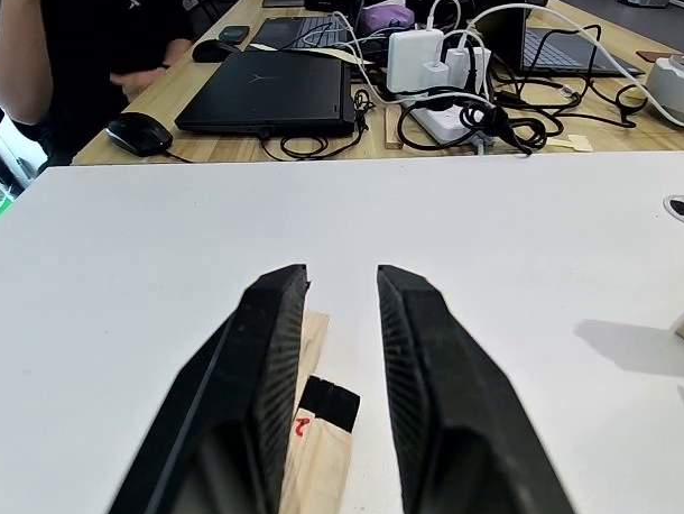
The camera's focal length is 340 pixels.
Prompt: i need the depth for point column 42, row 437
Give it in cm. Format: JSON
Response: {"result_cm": 21.0}

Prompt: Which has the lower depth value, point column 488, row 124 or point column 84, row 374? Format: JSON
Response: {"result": "point column 84, row 374"}

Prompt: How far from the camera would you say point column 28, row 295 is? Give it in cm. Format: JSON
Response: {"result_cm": 29.1}

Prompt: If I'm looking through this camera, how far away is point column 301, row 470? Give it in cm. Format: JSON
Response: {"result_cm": 17.8}

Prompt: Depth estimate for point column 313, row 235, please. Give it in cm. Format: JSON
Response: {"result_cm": 34.1}

